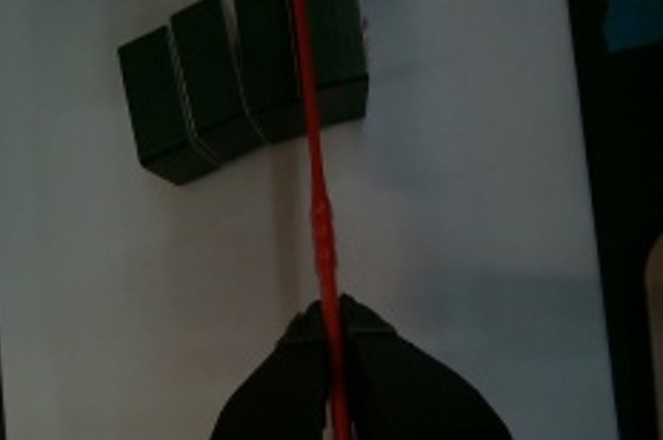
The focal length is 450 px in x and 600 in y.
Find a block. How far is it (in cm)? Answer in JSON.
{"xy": [167, 150], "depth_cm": 15.6}
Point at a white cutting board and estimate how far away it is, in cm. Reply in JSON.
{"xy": [132, 307], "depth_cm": 19.9}
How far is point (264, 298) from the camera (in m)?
0.19
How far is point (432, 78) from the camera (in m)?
0.18
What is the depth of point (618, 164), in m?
0.17
